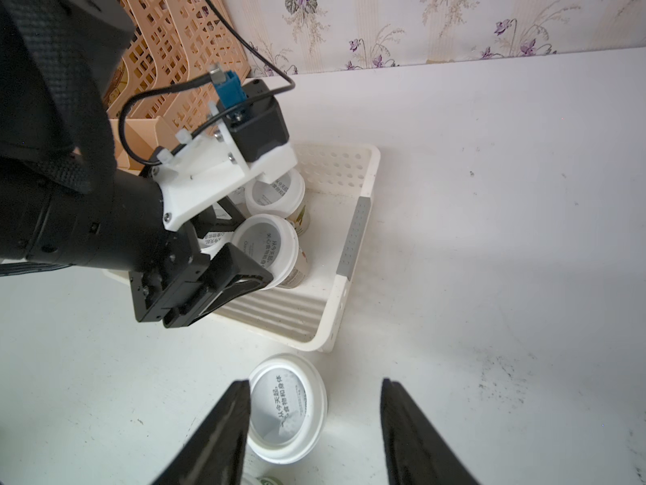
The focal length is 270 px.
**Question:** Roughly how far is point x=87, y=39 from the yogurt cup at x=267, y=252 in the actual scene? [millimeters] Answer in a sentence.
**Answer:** The yogurt cup at x=267, y=252 lies at a distance from point x=87, y=39 of about 187 millimeters.

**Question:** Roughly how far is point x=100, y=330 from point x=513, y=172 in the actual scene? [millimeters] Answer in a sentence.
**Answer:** Point x=513, y=172 lies at a distance from point x=100, y=330 of about 586 millimeters.

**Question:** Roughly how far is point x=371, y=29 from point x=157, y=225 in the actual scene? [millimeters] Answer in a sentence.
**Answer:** Point x=157, y=225 lies at a distance from point x=371, y=29 of about 494 millimeters.

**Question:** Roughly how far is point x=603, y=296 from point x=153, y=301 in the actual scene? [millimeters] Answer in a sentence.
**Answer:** Point x=153, y=301 lies at a distance from point x=603, y=296 of about 379 millimeters.

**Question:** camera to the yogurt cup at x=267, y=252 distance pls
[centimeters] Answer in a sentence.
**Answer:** The distance between the lens and the yogurt cup at x=267, y=252 is 25.7 centimeters.

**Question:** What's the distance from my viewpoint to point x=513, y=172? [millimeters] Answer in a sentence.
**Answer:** From the viewpoint of this photo, point x=513, y=172 is 339 millimeters away.

